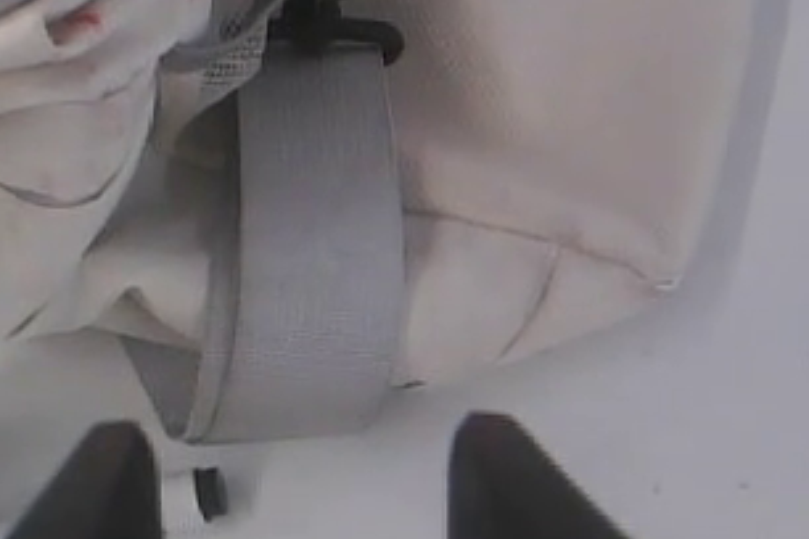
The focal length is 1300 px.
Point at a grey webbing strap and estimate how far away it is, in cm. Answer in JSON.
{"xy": [308, 260], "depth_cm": 30.2}
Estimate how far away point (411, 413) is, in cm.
33.5
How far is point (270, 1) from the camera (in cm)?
31.9
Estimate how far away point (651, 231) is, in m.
0.328
